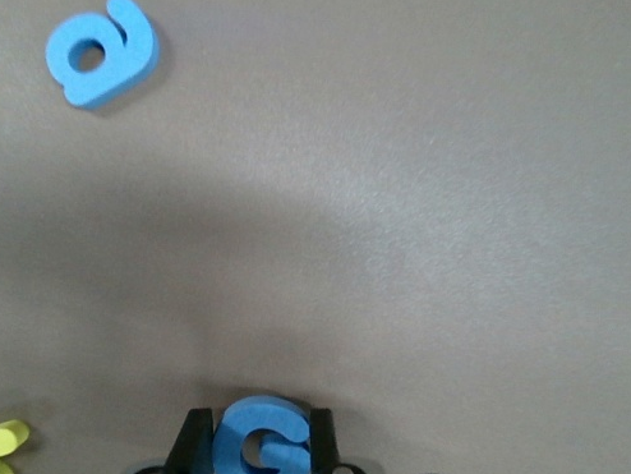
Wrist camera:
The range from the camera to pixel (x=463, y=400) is 16.6 centimetres.
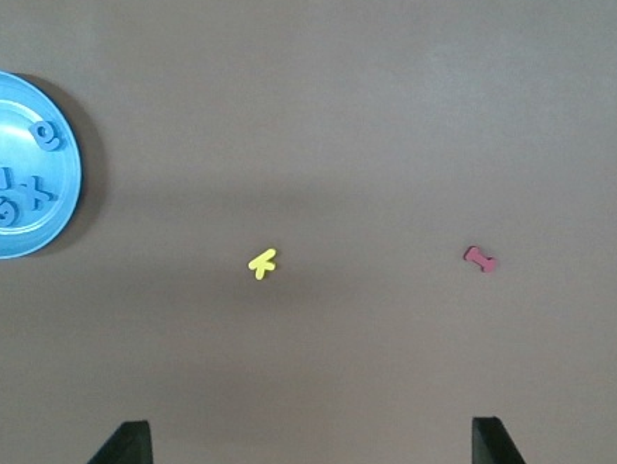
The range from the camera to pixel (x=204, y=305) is 61.4 centimetres.
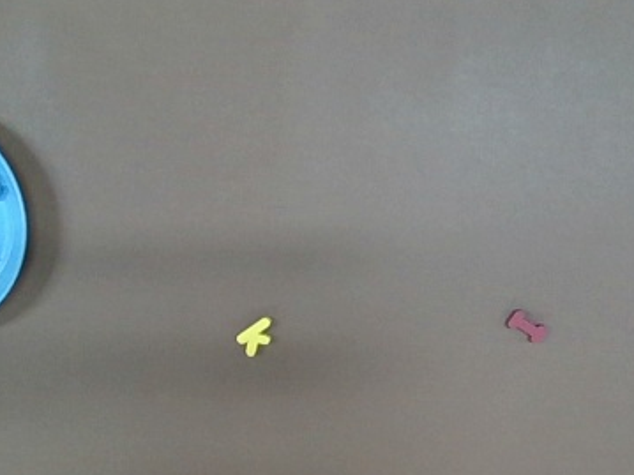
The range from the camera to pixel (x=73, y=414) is 62.2 centimetres.
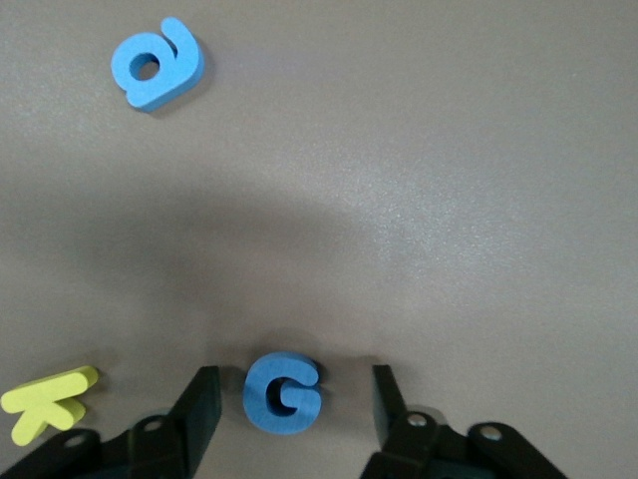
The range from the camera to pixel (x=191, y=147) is 15.0 centimetres.
